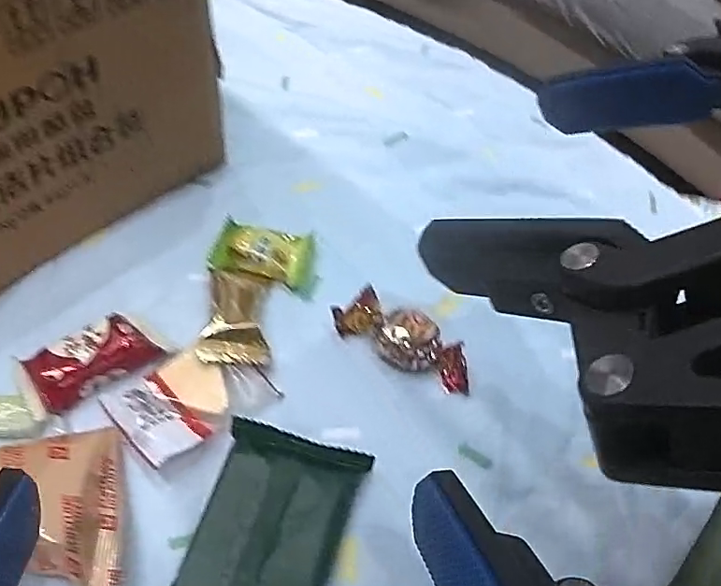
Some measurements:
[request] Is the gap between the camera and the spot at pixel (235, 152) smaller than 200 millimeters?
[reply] Nope.
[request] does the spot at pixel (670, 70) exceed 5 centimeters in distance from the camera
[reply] Yep.
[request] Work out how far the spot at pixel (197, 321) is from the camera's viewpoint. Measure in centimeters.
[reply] It's roughly 23.9 centimeters from the lens.
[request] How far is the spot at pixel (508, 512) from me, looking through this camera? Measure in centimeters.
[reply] 20.0 centimeters.
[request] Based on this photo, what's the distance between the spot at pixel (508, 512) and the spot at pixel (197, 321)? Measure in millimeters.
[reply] Approximately 150 millimeters.
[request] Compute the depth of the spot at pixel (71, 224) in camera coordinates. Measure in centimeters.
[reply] 24.4 centimeters, roughly.
